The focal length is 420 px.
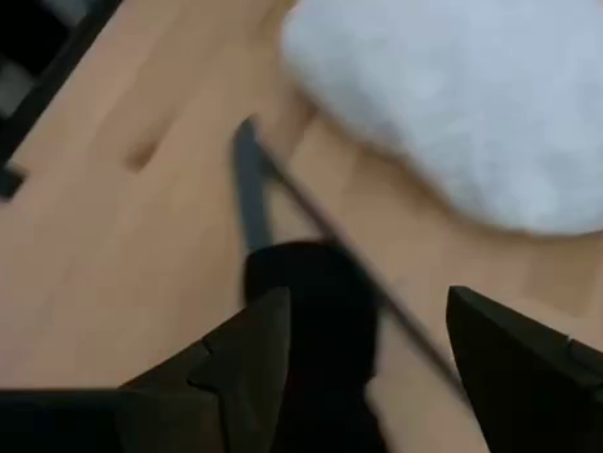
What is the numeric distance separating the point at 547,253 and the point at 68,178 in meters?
0.35

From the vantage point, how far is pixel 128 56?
341mm

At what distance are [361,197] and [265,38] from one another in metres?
0.15

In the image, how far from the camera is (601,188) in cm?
24.4

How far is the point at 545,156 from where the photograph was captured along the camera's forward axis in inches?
9.94

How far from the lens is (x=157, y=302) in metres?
0.29

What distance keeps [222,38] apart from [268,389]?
325 mm

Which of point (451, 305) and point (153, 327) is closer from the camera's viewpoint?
point (451, 305)

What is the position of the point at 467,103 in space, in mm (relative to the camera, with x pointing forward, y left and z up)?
(252, -101, 75)

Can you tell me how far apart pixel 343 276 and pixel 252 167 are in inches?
3.98

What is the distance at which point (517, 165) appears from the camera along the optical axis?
25.5cm

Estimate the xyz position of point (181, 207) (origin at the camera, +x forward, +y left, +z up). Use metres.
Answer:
(0.309, 0.086, 0.013)

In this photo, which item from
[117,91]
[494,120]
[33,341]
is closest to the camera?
[494,120]

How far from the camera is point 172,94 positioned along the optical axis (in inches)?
13.07

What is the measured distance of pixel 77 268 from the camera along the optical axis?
30.0 cm

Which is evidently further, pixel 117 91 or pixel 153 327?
pixel 117 91

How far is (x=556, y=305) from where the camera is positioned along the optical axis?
28.6cm

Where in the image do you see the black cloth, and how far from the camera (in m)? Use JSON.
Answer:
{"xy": [324, 319], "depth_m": 0.273}
